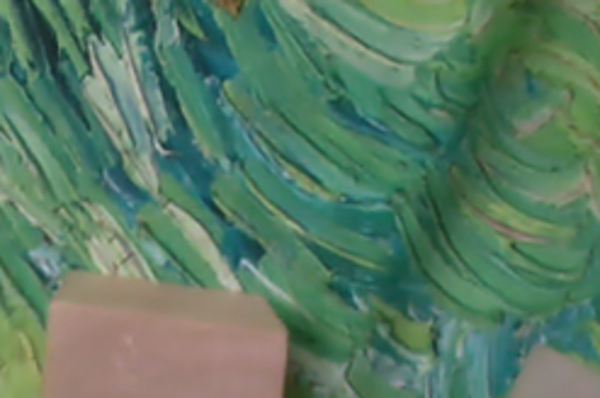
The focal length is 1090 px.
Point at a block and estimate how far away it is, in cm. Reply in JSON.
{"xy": [166, 353], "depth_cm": 26.0}
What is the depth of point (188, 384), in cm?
26.0
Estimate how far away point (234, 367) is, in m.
0.260
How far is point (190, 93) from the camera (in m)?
0.319
